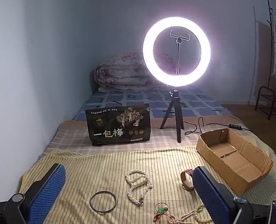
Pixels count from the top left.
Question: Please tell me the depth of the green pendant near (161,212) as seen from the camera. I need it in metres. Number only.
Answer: 0.311

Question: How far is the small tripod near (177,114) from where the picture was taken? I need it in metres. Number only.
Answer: 0.608

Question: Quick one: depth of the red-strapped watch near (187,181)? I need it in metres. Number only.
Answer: 0.400

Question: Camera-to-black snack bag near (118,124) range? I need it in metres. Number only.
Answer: 0.574

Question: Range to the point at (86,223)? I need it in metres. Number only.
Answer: 0.273

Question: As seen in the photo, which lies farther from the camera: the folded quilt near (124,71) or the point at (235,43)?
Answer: point at (235,43)

